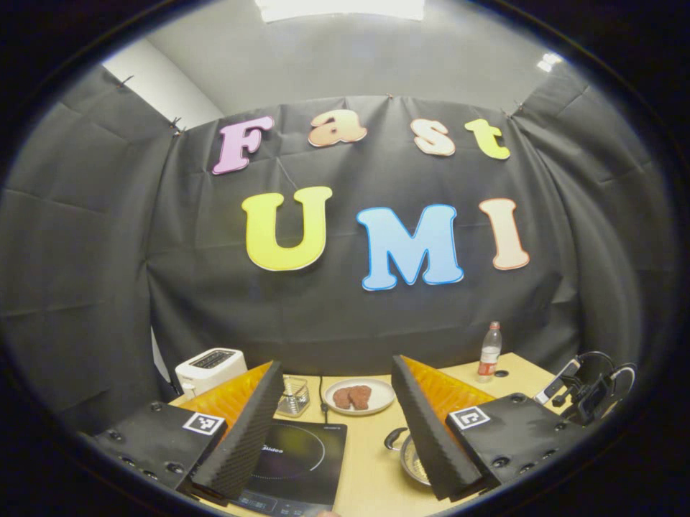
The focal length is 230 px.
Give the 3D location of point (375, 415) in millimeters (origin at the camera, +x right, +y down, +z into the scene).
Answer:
(93, 485, 485)

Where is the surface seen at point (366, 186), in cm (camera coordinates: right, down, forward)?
(8.7, -31.5, 84.3)

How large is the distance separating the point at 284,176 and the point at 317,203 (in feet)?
0.687

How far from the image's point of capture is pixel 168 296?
0.781m

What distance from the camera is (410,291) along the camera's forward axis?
2.565 ft

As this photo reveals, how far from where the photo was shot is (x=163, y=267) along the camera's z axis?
0.796 metres

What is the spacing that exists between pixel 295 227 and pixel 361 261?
28.4cm

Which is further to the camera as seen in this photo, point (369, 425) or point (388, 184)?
point (388, 184)

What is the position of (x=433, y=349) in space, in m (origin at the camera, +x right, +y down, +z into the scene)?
(0.327, 0.373, 0.735)

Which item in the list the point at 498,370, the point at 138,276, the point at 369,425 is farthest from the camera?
the point at 138,276

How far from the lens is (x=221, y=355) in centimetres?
57.2

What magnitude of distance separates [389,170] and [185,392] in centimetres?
110.3

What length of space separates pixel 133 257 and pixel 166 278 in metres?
0.202

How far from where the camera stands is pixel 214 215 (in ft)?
2.742

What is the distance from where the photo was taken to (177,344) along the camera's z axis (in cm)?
76.1

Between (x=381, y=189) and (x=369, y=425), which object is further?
(x=381, y=189)

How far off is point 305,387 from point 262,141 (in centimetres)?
113.4

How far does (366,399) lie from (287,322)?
0.414m

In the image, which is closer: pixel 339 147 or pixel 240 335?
pixel 240 335

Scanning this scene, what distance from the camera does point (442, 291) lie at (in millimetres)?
772

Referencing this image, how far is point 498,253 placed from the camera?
2.526 ft

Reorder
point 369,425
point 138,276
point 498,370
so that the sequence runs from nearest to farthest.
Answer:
point 369,425 → point 498,370 → point 138,276

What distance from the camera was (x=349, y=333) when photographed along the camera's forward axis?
771mm
